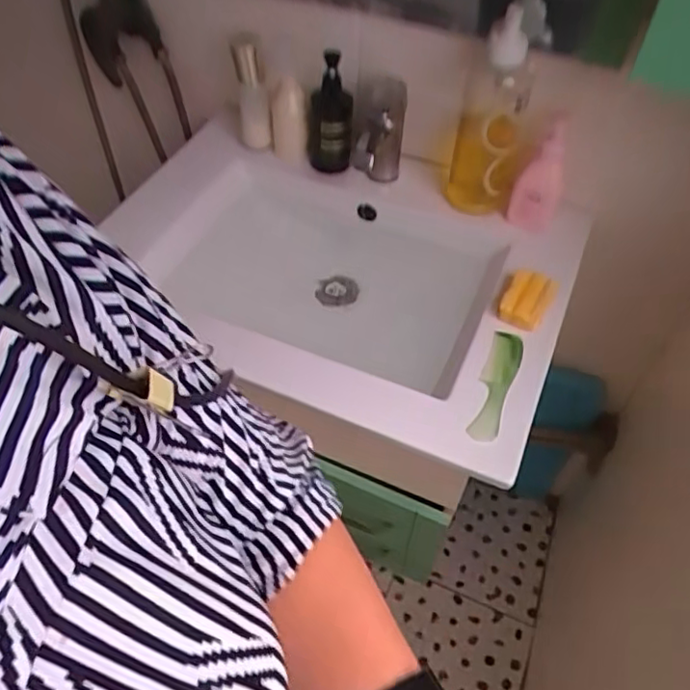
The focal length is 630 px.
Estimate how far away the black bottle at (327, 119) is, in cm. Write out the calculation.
Edge pixels: (333, 48), (327, 173)
True size ≈ 16.2 cm
Size in the image = √((333 − 327)² + (173 − 48)²) = 125 px
Distance = focal length × true size ÷ size in the image = 630 × 16.2 ÷ 125 = 81.6 cm
